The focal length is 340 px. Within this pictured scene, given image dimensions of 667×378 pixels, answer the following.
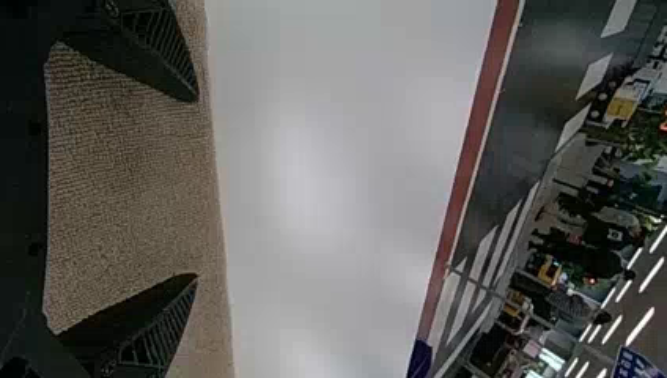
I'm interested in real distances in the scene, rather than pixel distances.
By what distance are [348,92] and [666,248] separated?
8440 mm

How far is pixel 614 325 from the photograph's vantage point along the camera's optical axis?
6446mm

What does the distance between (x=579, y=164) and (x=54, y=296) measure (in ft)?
27.31

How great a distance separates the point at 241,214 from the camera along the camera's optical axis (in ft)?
0.81

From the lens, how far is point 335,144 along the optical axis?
0.29m

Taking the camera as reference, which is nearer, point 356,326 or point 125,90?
point 125,90

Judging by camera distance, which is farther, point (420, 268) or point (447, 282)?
point (447, 282)

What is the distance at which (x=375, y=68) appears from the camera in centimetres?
28.9

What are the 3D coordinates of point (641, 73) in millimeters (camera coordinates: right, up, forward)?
(6750, 2507, 7413)

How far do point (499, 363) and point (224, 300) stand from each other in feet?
28.79

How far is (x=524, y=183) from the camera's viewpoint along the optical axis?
16.105ft

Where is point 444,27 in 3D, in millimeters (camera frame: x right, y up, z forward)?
(111, 161, 340)

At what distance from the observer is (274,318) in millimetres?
326

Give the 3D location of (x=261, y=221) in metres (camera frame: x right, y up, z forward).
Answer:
(-0.055, -0.026, 0.264)

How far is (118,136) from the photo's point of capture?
6.37 inches

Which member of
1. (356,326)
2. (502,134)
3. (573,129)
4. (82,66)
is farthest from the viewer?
(573,129)

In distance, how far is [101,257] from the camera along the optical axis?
0.585ft

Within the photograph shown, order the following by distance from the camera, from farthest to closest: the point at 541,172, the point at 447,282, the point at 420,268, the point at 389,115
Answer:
the point at 541,172 → the point at 447,282 → the point at 420,268 → the point at 389,115

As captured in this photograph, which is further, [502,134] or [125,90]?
[502,134]

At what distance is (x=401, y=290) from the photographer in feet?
1.83

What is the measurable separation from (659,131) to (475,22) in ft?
28.97

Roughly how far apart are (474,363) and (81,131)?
8.96 meters

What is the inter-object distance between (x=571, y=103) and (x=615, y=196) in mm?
2173
